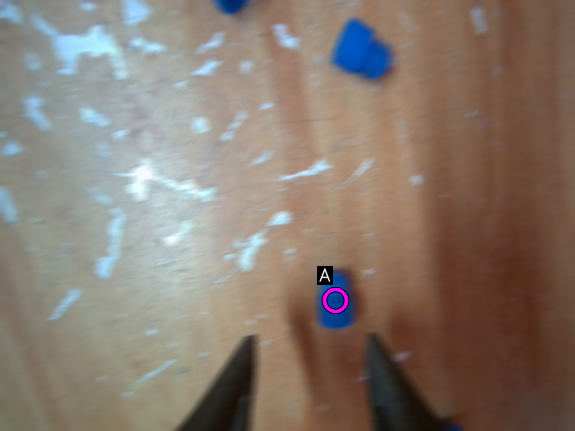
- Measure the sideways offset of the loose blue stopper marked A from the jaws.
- Right by 0.4 inches.
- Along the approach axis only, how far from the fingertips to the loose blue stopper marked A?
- Roughly 0.7 inches.
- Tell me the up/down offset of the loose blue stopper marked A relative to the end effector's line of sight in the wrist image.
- Up by 0.2 inches.
